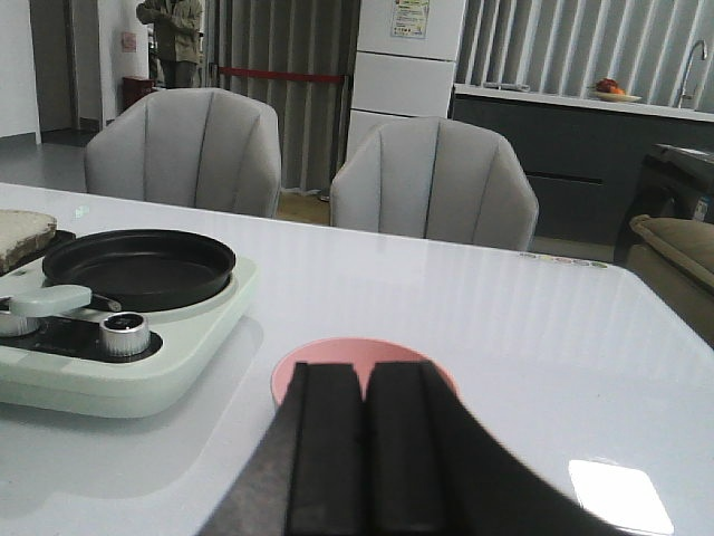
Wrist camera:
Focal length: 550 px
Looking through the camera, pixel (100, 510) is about 33.6 cm away.
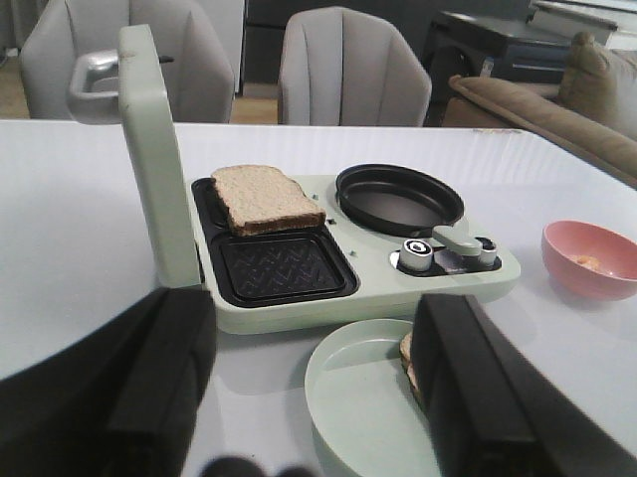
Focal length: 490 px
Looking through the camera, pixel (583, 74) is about 180.3 cm away.
